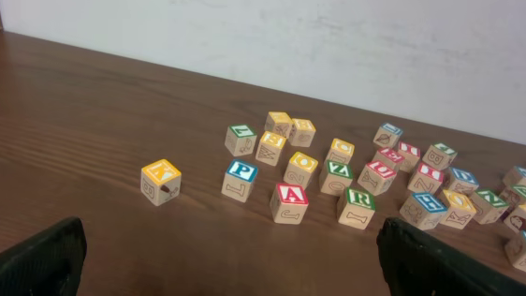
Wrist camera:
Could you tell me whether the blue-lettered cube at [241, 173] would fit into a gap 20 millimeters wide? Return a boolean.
false
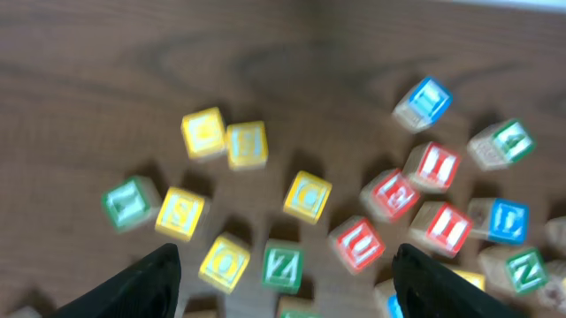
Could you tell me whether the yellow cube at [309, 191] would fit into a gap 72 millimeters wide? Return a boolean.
true
